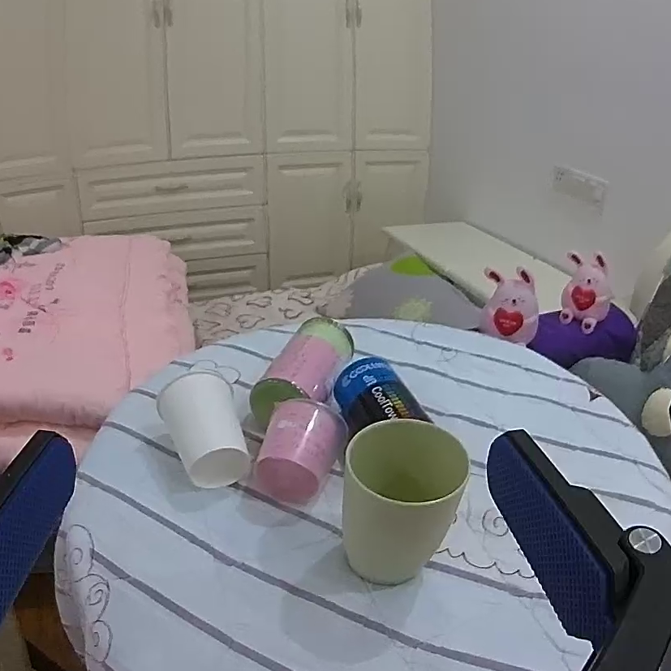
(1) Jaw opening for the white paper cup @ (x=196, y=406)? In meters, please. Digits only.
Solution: 0.06
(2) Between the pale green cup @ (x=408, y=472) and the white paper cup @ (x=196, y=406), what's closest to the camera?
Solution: pale green cup
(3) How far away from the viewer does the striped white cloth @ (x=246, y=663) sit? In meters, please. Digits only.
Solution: 0.24
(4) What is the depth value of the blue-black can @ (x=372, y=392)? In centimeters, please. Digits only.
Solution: 42
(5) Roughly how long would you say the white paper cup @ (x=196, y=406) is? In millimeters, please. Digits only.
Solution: 101
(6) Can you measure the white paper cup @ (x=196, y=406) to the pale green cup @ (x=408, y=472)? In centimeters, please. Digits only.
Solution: 18
